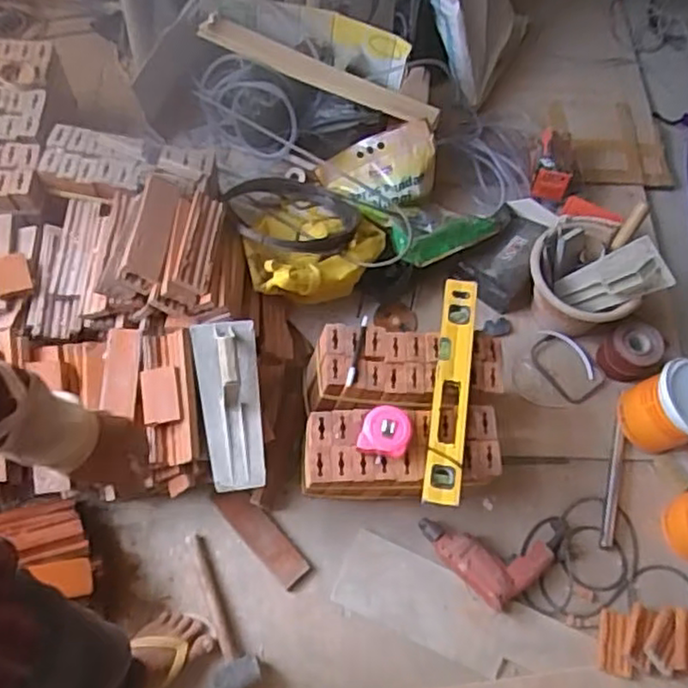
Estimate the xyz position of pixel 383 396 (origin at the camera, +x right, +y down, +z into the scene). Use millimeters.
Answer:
(74, 98, 1246)

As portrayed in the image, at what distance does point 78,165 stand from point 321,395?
707mm

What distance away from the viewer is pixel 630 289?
1406 millimetres

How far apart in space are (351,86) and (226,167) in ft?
1.229

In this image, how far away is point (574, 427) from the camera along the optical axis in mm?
1477

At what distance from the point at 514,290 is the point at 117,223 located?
0.876 meters

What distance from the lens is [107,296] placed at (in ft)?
4.078

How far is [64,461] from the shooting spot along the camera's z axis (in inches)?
22.74

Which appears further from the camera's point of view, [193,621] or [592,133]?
[592,133]

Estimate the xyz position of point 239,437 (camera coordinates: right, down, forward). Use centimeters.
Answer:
(-18.4, 16.4, 118.4)

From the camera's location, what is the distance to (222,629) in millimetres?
1243

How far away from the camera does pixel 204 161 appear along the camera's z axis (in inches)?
54.75

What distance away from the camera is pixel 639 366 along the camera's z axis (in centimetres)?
147.3

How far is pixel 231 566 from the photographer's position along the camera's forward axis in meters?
1.290

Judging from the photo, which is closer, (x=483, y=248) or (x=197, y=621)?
(x=197, y=621)

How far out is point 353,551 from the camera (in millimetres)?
1309

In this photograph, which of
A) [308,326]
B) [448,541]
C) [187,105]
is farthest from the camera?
[187,105]

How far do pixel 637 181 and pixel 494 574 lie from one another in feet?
3.713

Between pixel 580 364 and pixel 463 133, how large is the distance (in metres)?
0.651

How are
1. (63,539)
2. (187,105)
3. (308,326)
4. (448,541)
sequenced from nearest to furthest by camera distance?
(63,539) → (448,541) → (308,326) → (187,105)

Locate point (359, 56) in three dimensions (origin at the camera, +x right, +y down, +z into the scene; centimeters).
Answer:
(3.9, -70.4, 163.9)

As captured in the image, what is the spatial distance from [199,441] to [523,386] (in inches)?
29.54

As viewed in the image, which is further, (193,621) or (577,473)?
(577,473)
